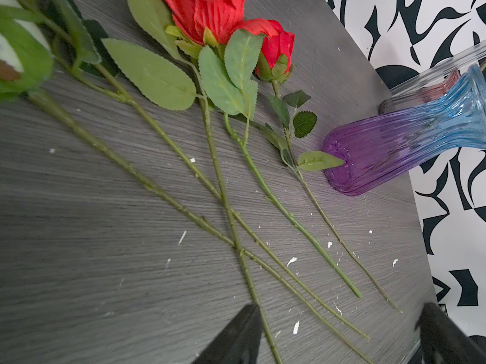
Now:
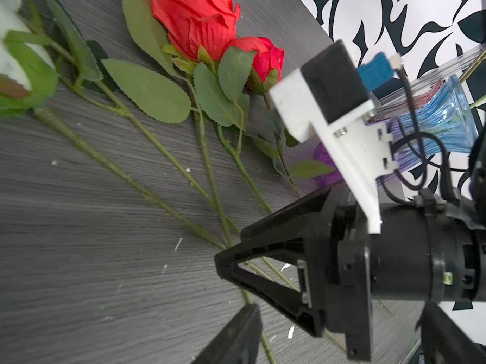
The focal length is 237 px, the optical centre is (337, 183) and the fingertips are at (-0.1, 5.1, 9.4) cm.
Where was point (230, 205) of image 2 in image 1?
[236, 197]
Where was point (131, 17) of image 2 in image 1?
out of view
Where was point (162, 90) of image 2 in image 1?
[165, 74]
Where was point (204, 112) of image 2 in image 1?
[210, 99]
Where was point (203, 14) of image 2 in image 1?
out of view
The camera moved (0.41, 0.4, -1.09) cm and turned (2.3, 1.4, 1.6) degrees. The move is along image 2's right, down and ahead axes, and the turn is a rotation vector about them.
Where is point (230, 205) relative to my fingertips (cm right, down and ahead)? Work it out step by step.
In image 1: (236, 197)
Lens distortion: small
Corrected for the turn = (236, 197) rotated by (-2.3, -1.4, -1.6) degrees = (229, 210)
Shift in y = 210 - 205 = 5 px, too small to triangulate
Estimated depth ~ 22.9 cm
Right of the camera ~ -10.5 cm
Down from the camera ~ 2.0 cm
From the fingertips = (right, down, depth) - fingertips = (-10.5, 2.0, 22.9) - (-0.1, 5.1, 9.4) = (-10.4, -3.1, 13.5) cm
If I closed now, would that point be between the fingertips? no
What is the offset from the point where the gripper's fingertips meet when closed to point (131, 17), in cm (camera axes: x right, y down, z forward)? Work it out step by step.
In image 1: out of view, so can't triangulate
Estimated depth ~ 16.9 cm
Right of the camera ~ -14.8 cm
Down from the camera ~ -11.1 cm
From the fingertips = (right, down, depth) - fingertips = (-14.8, -11.1, 16.9) - (-0.1, 5.1, 9.4) = (-14.7, -16.2, 7.5) cm
If I closed now, would that point be between the fingertips? no
